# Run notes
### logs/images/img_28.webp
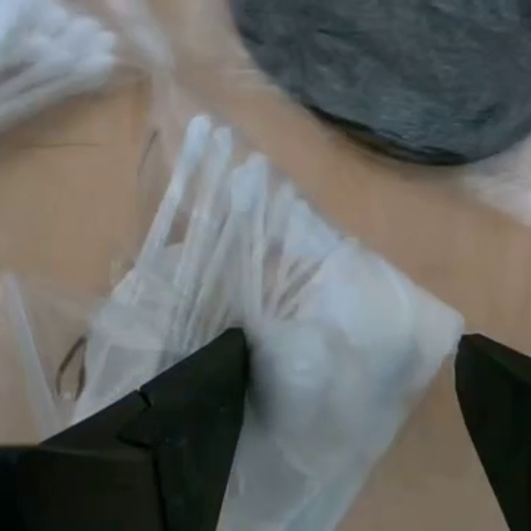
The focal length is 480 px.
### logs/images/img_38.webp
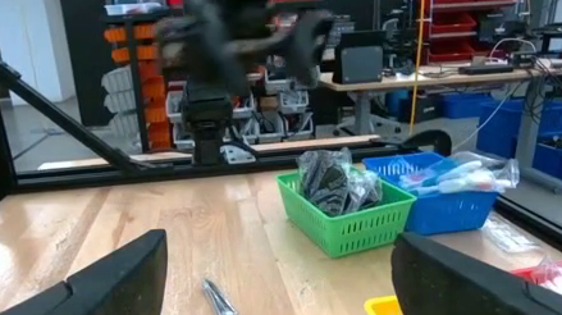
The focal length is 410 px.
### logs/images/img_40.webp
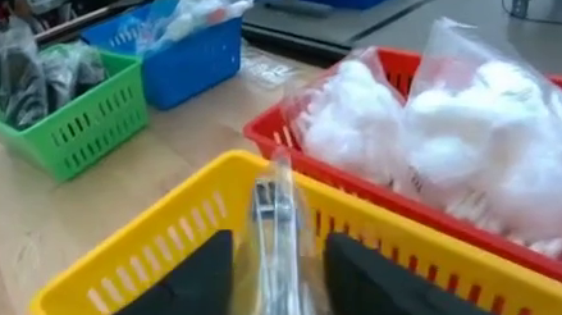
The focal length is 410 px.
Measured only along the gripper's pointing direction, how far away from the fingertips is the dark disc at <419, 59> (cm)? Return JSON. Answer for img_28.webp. {"estimate_cm": 3.6}
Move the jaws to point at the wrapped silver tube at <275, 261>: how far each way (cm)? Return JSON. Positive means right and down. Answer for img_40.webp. {"right_cm": 0.0, "down_cm": 0.3}
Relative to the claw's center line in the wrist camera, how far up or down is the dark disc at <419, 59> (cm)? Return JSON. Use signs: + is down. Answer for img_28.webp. {"down_cm": -6.3}
